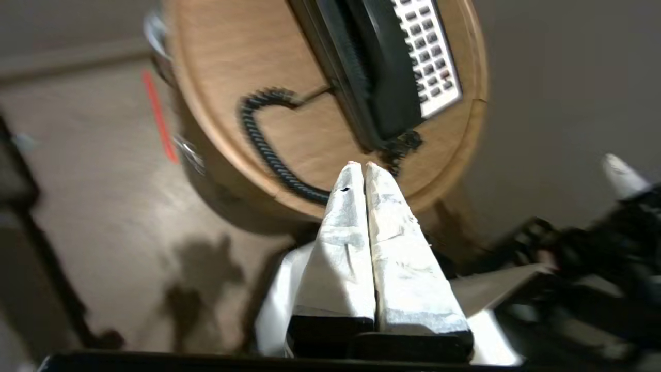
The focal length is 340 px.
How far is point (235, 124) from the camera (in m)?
0.322
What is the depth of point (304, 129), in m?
0.358
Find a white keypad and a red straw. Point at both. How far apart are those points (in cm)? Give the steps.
White keypad: pixel (439, 89), depth: about 37.8 cm
Red straw: pixel (152, 93), depth: about 82.9 cm
Gap across the image: about 58.3 cm
Depth gap = 82.9 - 37.8 = 45.1 cm
Distance = sqrt(gap across the image^2 + depth gap^2) = sqrt(58.3^2 + 45.1^2) = 73.7 cm
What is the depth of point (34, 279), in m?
0.585
